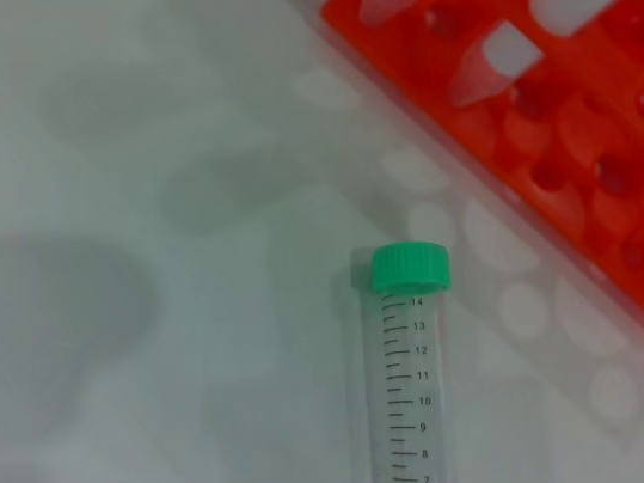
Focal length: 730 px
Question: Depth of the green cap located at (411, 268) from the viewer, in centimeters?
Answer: About 18.7 cm.

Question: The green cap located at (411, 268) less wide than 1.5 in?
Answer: yes

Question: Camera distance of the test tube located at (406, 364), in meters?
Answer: It's 0.190 m away.

